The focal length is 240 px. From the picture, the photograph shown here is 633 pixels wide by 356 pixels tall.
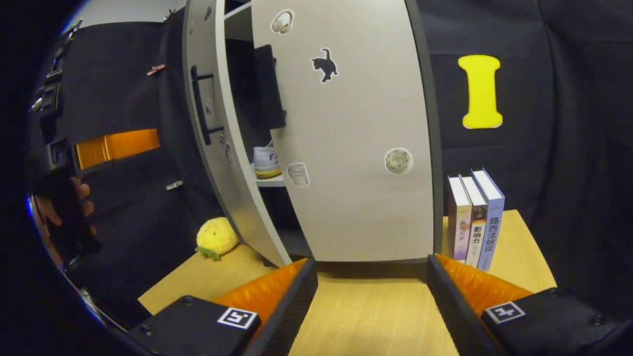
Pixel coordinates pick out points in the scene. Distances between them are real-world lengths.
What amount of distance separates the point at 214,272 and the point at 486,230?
2.602ft

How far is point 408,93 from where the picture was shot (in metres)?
0.281

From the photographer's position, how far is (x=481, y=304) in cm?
6.6

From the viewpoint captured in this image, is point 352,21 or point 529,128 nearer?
point 352,21

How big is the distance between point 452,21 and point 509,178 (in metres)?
0.702

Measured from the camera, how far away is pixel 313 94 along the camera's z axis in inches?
12.51

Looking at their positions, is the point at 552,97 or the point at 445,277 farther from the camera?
the point at 552,97

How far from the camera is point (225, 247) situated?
0.743 m

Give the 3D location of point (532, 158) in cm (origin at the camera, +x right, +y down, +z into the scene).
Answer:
(81.0, -6.5, 58.0)

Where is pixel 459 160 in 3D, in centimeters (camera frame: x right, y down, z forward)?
(50.5, -6.6, 70.2)

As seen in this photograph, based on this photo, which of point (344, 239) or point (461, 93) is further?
point (461, 93)

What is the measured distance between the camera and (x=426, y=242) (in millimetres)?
383

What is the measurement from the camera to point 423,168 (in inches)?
12.73

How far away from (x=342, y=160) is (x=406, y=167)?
99mm

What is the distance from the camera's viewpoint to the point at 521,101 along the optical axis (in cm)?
51.5

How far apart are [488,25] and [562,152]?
0.608 metres

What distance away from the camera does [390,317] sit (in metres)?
0.385

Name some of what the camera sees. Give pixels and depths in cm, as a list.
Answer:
- yellow plush toy (216,237): 73.9 cm
- white shoe (266,160): 48.2 cm
- desk (372,333): 35.8 cm
